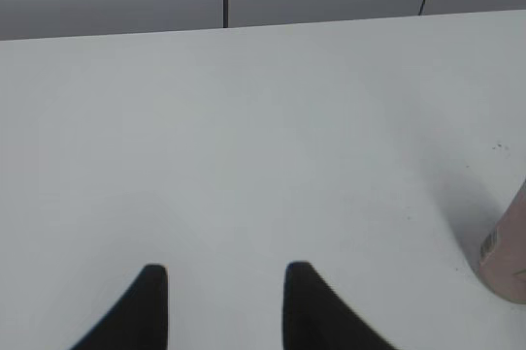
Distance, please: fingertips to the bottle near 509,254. 34 cm.
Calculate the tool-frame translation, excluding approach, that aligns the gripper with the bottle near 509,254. 22 cm right; 13 cm down.
